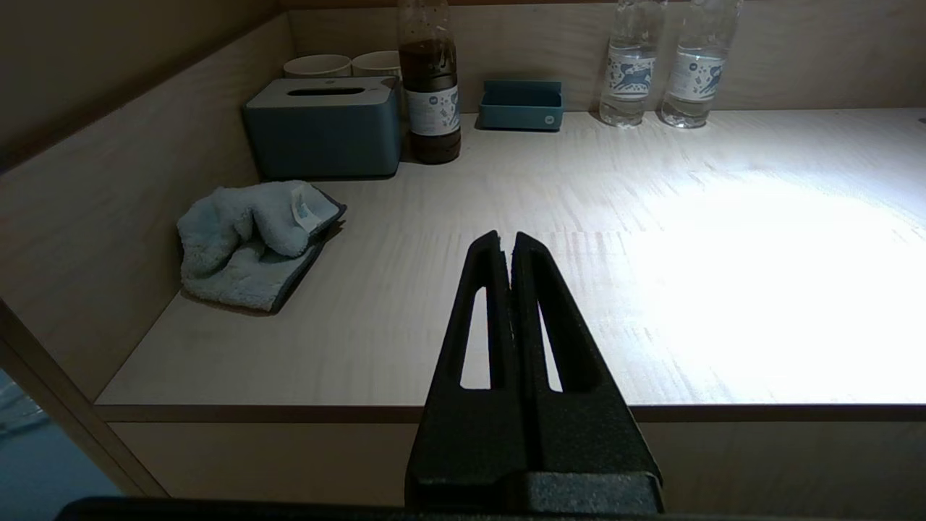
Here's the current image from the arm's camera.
Operator: If an opening were sized for the white care label @ [628, 74] but the light blue fluffy cloth @ [252, 248] needed to pass through, would it be too narrow or too wide?
Robot: Too narrow
Operator: If the white care label @ [628, 74] were set centered on the light blue fluffy cloth @ [252, 248], would some of the light blue fluffy cloth @ [252, 248] still show around it when seen from above?
Robot: Yes
Operator: Where should a robot be, left or right of the light blue fluffy cloth @ [252, 248], to pull it away from the side edge of the picture it's nearest?
Robot: Right
Operator: Would turning the camera left swing it toward or away from the light blue fluffy cloth @ [252, 248]?
Robot: Toward
